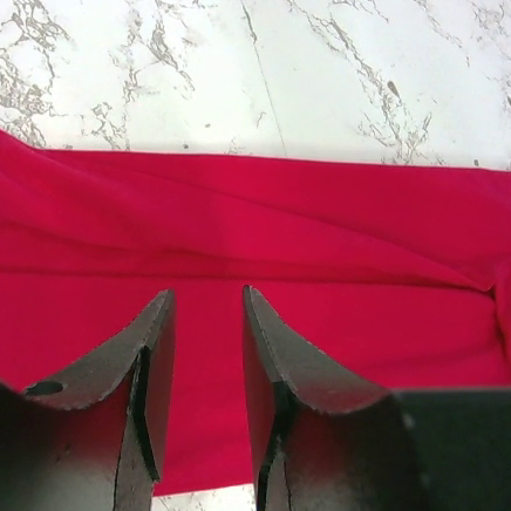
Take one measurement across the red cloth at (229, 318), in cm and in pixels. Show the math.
Physical size ≈ 20.4 cm
Edge pixels: (209, 488), (249, 159)
Size in the image = √((249 − 209)² + (488 − 159)²) = 331 px
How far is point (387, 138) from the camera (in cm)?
35.4
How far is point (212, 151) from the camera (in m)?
0.31
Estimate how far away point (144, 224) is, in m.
0.28
